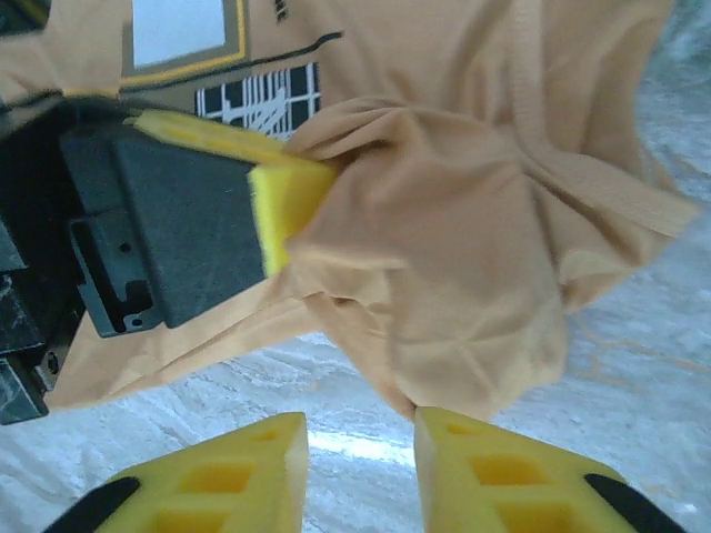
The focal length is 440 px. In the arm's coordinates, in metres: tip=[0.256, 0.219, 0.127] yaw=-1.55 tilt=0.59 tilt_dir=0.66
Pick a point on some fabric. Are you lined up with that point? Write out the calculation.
Fabric: at (497, 194)
Where the gripper would land: (405, 390)
Gap right in the image ~ 0.026 m
Gap up in the image ~ 0.057 m
Image right, in the arm's axes = (cos(yaw), sin(yaw)) = (cos(-1.55), sin(-1.55)) = (0.021, -1.000)
Image up, in the arm's axes = (-sin(yaw), cos(yaw)) = (1.000, 0.021)
Move = gap right * image right + gap up * image up = 0.026 * (0.021, -1.000) + 0.057 * (1.000, 0.021) = (0.058, -0.025) m
New position = tip + move = (0.256, 0.219) + (0.058, -0.025) = (0.314, 0.194) m
Length of the move = sqrt(0.058**2 + (-0.025)**2) = 0.063 m
Lined up (within 0.02 m)? 0.063 >= 0.02, so no
